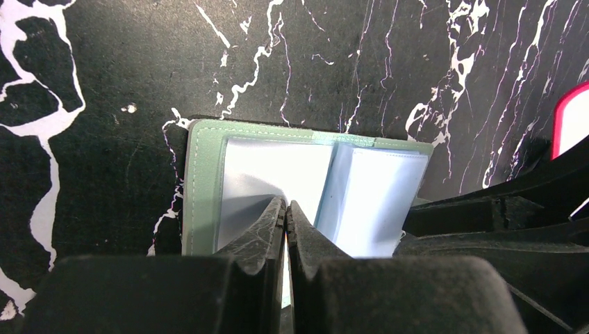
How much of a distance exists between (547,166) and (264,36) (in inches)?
6.82

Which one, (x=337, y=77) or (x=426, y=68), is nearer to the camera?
(x=337, y=77)

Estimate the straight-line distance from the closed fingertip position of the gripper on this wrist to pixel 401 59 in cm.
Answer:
10.3

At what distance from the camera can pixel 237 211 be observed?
0.457 feet

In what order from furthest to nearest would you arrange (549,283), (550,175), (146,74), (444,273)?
1. (550,175)
2. (549,283)
3. (146,74)
4. (444,273)

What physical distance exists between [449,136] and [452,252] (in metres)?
0.103

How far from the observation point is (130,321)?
0.097 feet

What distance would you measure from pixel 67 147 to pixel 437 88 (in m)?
0.199

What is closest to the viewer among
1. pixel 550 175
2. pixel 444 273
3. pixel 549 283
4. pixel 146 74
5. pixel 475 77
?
pixel 444 273

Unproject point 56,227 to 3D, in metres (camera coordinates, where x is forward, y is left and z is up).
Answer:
(0.103, 0.081, -0.020)

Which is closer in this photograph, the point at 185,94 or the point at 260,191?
the point at 185,94

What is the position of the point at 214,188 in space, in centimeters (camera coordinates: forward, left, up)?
(12.9, 3.2, -0.8)

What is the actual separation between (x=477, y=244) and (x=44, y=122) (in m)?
0.186

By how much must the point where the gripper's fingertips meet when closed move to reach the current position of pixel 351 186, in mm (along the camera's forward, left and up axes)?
(14, -36, 9)

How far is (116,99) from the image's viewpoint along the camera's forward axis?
0.325ft

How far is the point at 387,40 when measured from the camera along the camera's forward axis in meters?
0.155

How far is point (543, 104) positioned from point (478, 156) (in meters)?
0.113

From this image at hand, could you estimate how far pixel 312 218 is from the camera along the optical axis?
0.166m

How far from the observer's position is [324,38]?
134mm

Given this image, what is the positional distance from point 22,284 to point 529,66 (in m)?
0.357

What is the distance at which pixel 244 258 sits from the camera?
0.077 m

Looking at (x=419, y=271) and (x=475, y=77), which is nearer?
(x=419, y=271)

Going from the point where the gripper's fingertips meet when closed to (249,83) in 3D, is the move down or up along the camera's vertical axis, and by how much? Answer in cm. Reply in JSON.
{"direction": "up", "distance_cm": 5.3}

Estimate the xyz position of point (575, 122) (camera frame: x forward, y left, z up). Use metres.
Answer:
(0.272, -0.263, 0.043)

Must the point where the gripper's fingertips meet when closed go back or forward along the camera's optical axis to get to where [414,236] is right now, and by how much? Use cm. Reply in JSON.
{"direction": "forward", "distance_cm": 5.4}

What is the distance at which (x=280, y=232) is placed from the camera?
0.116 m

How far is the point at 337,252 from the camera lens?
83 mm
